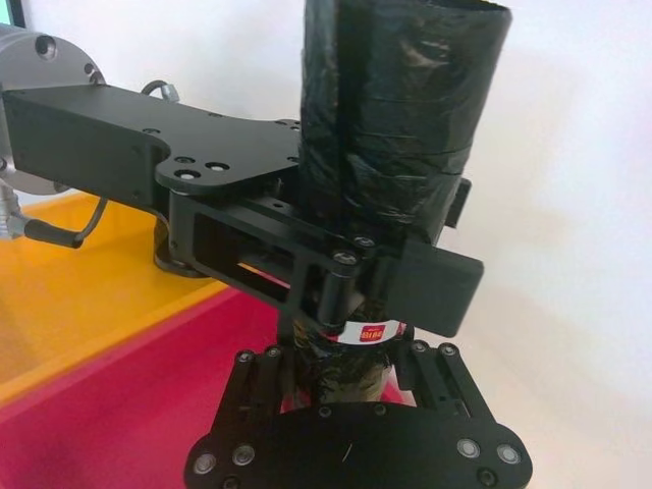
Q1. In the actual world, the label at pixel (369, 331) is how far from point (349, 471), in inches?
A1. ~1.8 in

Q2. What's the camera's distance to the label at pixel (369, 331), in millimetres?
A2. ~133 mm

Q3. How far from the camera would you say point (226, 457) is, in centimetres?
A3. ~9.9 cm

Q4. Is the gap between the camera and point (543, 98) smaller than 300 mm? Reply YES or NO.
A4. YES

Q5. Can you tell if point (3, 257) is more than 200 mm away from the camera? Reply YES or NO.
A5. YES

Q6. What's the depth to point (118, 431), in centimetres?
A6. ~30.7 cm

